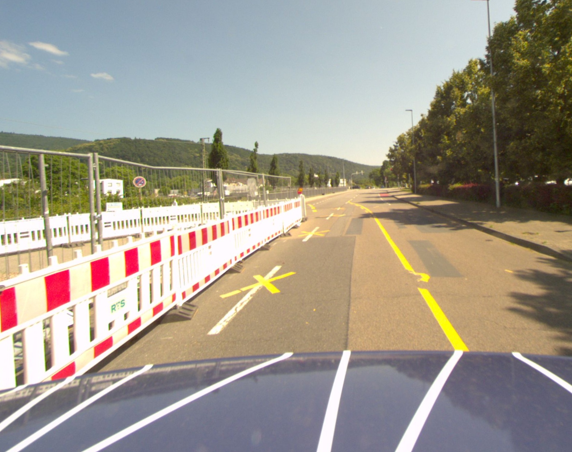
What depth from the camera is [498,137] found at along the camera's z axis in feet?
45.3

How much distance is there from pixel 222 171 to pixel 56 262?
1497 cm

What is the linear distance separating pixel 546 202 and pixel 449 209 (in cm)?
589

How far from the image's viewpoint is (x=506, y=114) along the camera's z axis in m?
11.3

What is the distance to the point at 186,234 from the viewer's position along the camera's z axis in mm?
14309

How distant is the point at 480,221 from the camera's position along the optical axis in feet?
37.0

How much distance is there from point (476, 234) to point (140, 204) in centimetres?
1684

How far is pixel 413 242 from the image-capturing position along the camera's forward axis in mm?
8870

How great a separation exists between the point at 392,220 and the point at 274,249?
7.00m

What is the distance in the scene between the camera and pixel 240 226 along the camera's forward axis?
23.6ft

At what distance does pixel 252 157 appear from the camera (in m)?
31.8

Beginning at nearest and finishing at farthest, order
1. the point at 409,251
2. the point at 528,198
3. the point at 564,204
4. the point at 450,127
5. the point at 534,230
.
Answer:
the point at 409,251 → the point at 534,230 → the point at 564,204 → the point at 528,198 → the point at 450,127

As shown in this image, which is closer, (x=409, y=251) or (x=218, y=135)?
(x=409, y=251)

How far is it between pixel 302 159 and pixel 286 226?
42.0 meters

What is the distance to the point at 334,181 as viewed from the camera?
228 ft

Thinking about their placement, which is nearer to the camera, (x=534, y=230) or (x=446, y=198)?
(x=534, y=230)

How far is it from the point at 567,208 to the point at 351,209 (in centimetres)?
1350

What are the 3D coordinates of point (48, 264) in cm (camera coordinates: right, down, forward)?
(-623, 94, 1050)

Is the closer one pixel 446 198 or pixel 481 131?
pixel 481 131

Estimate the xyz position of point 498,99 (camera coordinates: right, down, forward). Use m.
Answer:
(10.43, -6.13, 14.07)

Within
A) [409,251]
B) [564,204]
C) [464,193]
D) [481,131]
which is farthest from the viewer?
[464,193]

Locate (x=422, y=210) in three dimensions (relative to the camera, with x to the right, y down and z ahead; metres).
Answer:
(7.82, -0.84, 17.79)

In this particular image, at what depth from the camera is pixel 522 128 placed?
13.0 m
